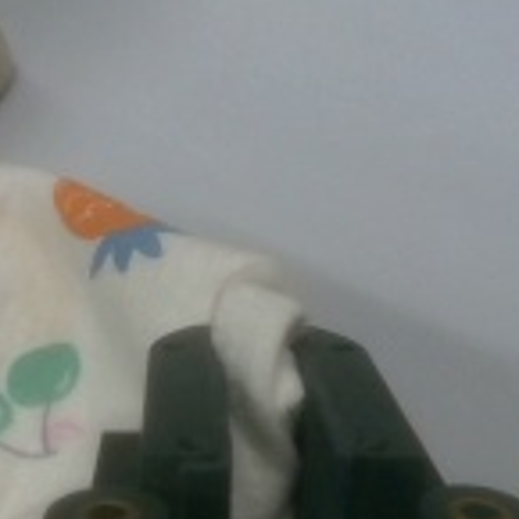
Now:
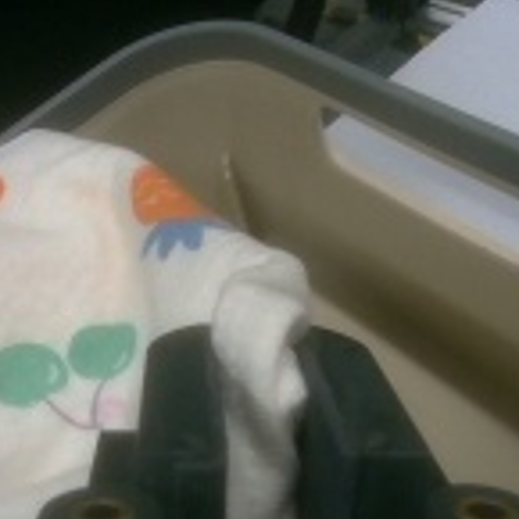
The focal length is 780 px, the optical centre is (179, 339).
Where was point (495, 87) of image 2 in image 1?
out of view
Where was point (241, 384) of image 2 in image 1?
moved
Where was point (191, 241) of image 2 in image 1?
moved
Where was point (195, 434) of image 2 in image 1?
on the gripper
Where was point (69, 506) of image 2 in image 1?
on the gripper
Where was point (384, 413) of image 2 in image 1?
on the gripper
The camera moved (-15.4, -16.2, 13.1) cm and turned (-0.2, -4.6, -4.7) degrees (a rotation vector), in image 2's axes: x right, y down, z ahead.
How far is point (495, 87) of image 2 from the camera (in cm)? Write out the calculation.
Match in image 1: out of view, so can't triangulate
Depth ~ 31.1 cm
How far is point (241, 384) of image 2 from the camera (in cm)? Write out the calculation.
Match in image 1: it moved, so can't triangulate
Depth ~ 9.7 cm
